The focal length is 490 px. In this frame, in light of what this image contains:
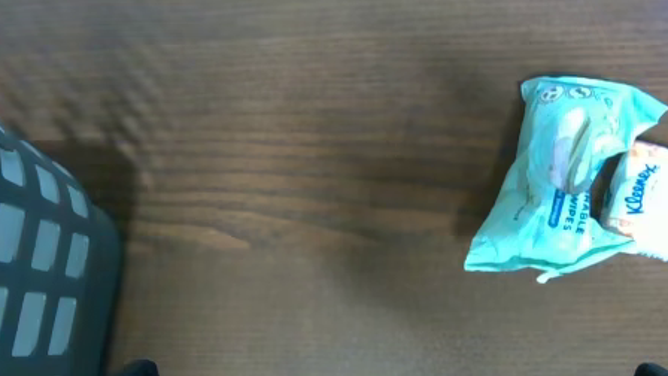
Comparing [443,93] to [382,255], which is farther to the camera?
[443,93]

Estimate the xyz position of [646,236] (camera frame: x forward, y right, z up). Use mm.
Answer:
(218, 152, -23)

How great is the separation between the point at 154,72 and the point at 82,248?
13.7cm

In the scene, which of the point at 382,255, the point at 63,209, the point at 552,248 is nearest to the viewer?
the point at 552,248

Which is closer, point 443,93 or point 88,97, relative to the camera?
point 443,93

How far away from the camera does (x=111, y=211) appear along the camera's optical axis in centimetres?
31.2

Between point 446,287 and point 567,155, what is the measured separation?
0.093 metres

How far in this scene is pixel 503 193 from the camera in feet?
0.773

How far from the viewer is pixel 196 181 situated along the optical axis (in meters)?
0.307

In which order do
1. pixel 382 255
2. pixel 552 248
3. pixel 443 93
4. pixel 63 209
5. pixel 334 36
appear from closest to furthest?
pixel 552 248, pixel 63 209, pixel 382 255, pixel 443 93, pixel 334 36

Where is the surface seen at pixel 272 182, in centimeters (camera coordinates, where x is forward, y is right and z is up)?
(29.7, -3.6, 0.3)

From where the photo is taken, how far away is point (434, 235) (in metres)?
0.267

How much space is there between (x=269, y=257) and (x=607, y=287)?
0.188 m

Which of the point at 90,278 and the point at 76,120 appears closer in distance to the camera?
the point at 90,278

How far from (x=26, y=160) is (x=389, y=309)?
184mm

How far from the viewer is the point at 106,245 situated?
10.94 inches

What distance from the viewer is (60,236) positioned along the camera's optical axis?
23.4 cm

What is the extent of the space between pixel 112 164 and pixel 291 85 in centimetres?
12.3

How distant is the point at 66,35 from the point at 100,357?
22.2cm

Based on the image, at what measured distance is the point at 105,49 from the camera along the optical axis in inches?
13.83

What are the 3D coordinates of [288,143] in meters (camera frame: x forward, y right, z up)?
(0.303, -0.026, 0.026)

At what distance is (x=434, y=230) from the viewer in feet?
0.879

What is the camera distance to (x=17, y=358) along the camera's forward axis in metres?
0.207
